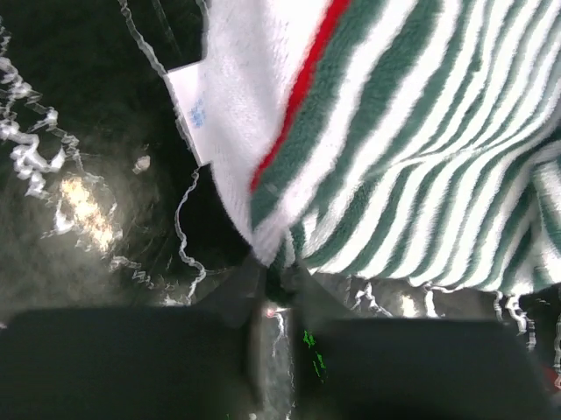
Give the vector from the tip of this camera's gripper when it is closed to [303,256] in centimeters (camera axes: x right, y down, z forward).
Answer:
(1.1, 0.0, 0.0)

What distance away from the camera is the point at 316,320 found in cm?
7.2

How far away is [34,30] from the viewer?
0.350 feet

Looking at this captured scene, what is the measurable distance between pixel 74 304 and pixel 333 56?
140 mm

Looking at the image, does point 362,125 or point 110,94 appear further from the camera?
point 362,125

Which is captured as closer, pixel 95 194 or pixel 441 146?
pixel 95 194

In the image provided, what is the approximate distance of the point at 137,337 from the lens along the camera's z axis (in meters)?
0.032

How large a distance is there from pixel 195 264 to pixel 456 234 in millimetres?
133

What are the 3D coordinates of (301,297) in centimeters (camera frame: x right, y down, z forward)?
(0.5, 2.2, 9.1)

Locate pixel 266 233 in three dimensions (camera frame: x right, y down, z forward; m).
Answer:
(-0.006, 0.008, 0.137)

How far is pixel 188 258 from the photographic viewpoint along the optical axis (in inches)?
5.66

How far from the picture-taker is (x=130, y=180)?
12.8 cm

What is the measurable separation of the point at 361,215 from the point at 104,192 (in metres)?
0.107

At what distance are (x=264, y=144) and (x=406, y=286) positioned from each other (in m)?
0.114

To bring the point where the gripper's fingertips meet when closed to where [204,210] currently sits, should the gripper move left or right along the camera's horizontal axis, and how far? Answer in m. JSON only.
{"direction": "left", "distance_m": 0.030}

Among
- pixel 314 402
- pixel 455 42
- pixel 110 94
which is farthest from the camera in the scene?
pixel 455 42

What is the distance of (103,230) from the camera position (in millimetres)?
130

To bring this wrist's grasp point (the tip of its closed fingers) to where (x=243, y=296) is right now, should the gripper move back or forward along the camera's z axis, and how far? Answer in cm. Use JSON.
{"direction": "back", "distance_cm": 5.9}

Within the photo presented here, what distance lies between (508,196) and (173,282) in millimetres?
175

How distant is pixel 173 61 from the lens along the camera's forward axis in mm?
121

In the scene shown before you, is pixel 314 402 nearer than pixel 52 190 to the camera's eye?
Yes

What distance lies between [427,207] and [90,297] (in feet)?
0.513

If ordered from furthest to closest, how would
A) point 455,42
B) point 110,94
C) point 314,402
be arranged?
point 455,42 > point 110,94 > point 314,402

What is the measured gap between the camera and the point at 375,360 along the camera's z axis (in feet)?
0.109

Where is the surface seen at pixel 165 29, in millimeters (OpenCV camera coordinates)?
(-40, -64, 117)

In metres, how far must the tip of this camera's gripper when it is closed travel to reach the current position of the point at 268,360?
0.061

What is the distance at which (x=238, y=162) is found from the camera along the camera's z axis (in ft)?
0.436
